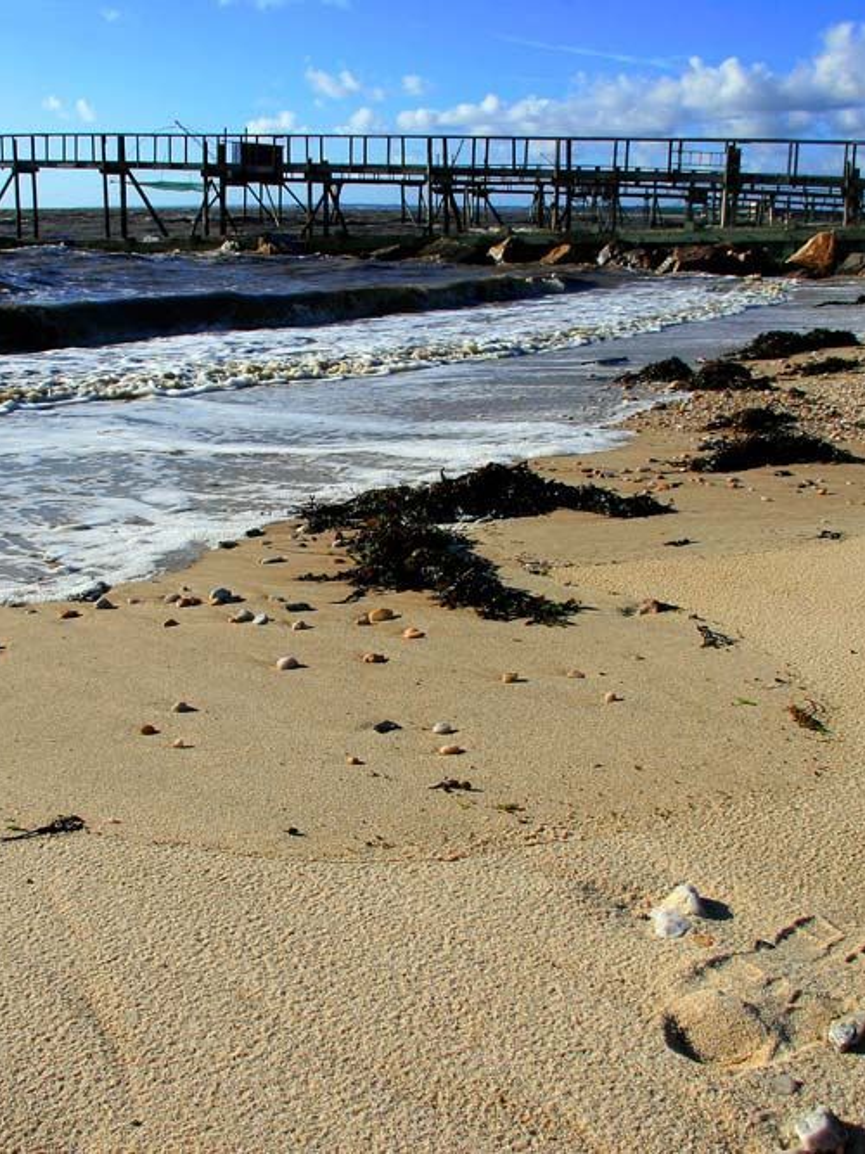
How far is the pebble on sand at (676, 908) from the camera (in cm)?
218.4
